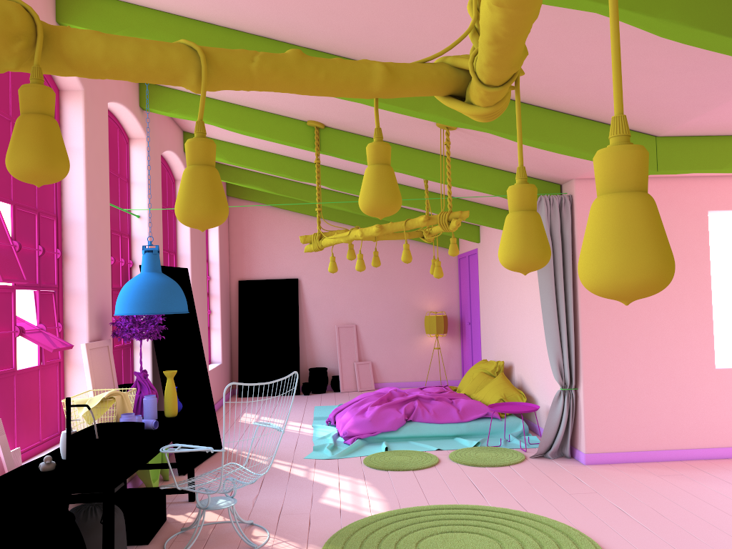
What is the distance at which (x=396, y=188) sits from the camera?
145 centimetres

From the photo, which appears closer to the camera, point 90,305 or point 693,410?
point 90,305

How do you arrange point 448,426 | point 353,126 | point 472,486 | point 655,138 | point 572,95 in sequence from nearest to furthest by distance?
1. point 572,95
2. point 655,138
3. point 472,486
4. point 353,126
5. point 448,426

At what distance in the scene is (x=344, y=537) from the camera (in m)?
4.55

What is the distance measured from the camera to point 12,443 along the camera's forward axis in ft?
14.0

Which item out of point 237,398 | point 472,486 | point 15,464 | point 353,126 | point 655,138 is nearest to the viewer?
point 15,464

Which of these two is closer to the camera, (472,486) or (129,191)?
(472,486)

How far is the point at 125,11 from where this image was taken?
4.65 meters

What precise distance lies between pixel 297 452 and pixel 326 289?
17.5 feet

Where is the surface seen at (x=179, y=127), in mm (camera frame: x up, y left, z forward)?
(2058, 2485, 8461)

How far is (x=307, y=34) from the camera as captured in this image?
4.49 meters

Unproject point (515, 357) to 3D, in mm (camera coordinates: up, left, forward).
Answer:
(-1060, -2080, 8845)

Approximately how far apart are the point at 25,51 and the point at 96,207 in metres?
4.52

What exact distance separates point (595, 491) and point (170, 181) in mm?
6556

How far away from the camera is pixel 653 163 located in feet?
15.9

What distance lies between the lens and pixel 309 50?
4725 mm

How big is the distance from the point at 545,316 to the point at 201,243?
5.41m

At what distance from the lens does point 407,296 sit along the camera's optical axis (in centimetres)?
1247

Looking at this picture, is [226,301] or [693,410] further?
[226,301]

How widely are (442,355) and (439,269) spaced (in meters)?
6.46

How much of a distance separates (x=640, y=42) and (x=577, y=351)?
375cm

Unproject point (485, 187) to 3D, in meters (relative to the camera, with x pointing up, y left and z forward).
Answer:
(1.01, -1.29, 6.83)

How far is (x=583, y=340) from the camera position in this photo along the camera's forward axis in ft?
21.3
